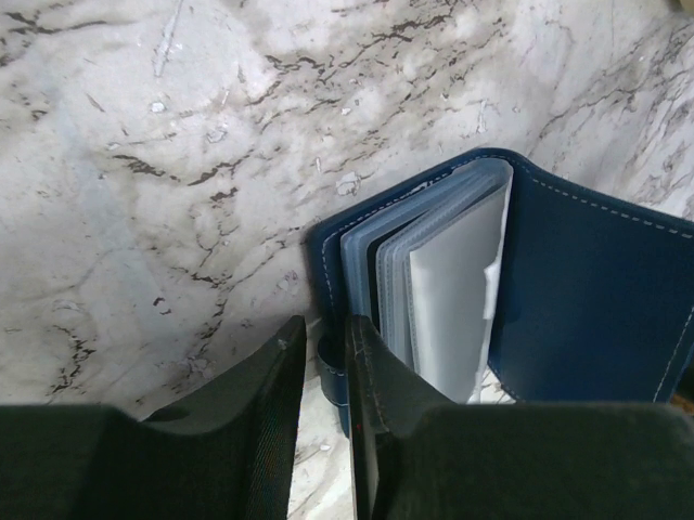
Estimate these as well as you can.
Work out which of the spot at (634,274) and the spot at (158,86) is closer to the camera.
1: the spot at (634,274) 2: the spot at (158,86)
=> 2
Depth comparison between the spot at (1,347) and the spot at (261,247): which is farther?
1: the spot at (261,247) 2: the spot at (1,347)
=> 1
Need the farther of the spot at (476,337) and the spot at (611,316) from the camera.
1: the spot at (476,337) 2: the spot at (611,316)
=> 1
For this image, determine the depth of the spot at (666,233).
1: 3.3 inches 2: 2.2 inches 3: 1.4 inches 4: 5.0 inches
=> 4
